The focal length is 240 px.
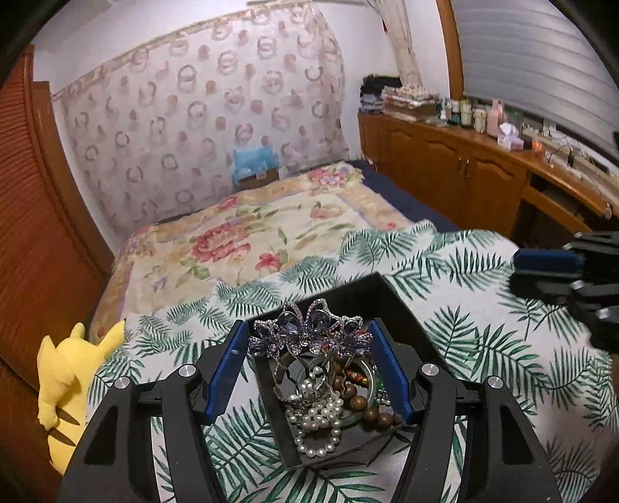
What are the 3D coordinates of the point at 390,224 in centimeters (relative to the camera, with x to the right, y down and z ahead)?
(30.5, -14.6, 85.4)

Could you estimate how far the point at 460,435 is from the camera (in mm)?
132

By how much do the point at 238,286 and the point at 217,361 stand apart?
0.665 m

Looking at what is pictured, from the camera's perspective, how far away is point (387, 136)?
1.597 metres

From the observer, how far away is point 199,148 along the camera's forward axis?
5.092 ft

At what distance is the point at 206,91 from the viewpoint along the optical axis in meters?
1.310

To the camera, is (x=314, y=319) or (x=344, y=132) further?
(x=344, y=132)

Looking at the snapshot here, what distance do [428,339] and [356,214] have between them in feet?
2.738

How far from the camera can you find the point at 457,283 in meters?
0.254

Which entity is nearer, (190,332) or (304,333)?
(304,333)

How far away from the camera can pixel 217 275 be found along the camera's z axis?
0.787 m

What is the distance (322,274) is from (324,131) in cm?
159.5

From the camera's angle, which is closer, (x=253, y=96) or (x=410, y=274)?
(x=410, y=274)

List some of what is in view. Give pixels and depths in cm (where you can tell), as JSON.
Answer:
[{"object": "floral bedspread", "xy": [252, 228], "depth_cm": 98.5}, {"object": "purple crystal hair clip", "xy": [309, 332], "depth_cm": 11.4}, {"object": "yellow plush toy", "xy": [65, 382]}, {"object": "black box", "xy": [391, 298], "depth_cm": 19.8}, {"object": "cluttered wooden dresser", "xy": [483, 163], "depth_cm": 92.1}, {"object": "white pearl strand", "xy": [320, 417]}]

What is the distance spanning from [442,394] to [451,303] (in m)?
0.212

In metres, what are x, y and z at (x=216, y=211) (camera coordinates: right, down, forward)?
(-0.487, -0.273, 1.164)

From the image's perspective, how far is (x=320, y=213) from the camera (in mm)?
981

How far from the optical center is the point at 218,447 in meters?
0.158
